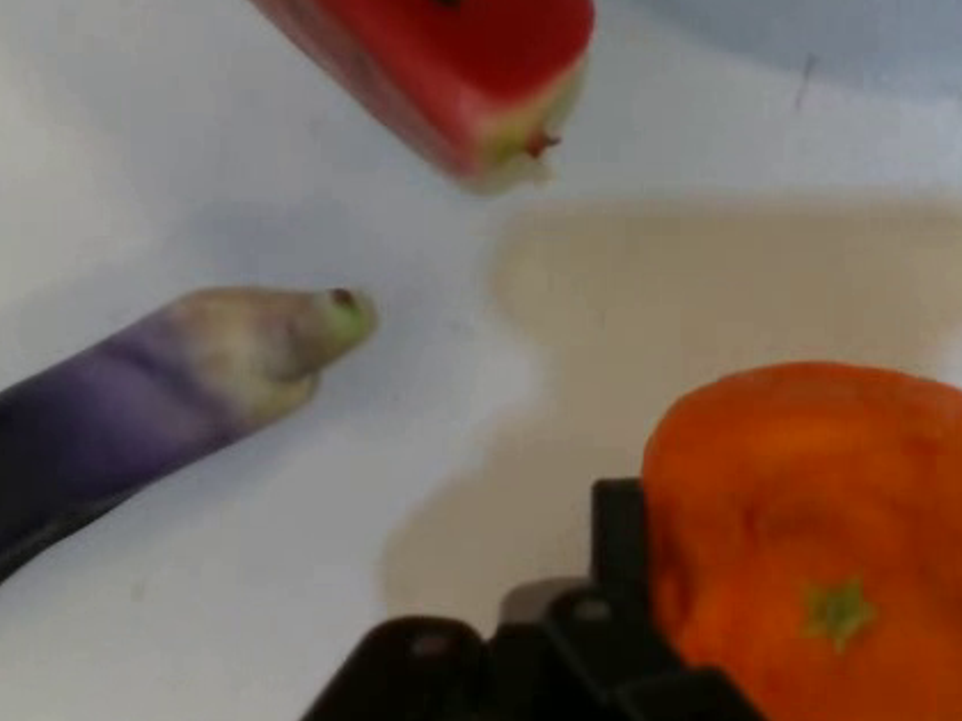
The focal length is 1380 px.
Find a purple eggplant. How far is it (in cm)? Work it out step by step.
Location: (56, 447)
Opposite edges: (32, 376), (113, 507)
Span in the image = sqrt((113 - 32)**2 + (507 - 376)**2) = 154 px
Physical span ~ 3.0 cm
Depth = focal length * physical span / span in the image = 1380 * 3.0 / 154 = 26.9 cm
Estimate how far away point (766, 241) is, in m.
0.269
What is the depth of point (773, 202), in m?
0.268
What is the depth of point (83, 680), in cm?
30.7
